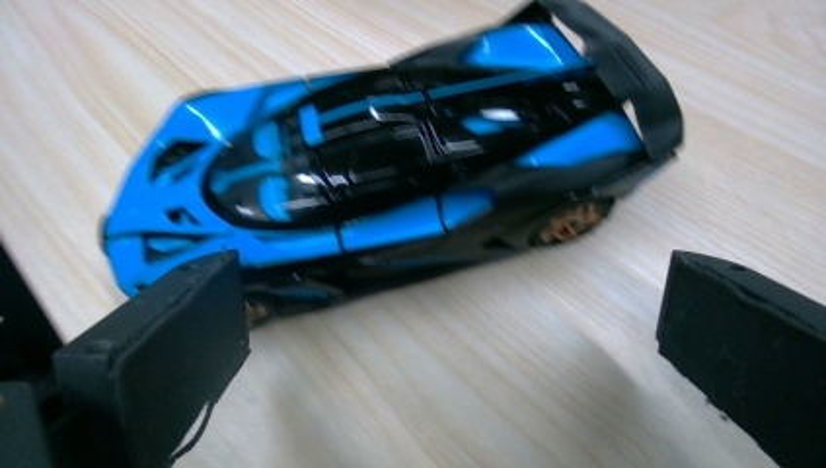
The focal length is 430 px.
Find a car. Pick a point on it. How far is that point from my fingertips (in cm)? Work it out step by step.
Where the fingertips would meet: pixel (445, 258), depth ≈ 11.2 cm
Car: pixel (375, 178), depth ≈ 10.0 cm
Ahead = object depth - fingertip depth = 10.0 - 11.2 = -1.2 cm
Right of the fingertips ≈ -1.8 cm
Down from the fingertips ≈ -1.9 cm
Distance = √(ahead² + right² + down²) = √((-1.2)² + (-1.8)² + (-1.9)²) = 2.9 cm
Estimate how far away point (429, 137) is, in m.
0.102
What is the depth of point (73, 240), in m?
0.129
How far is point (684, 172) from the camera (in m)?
0.134
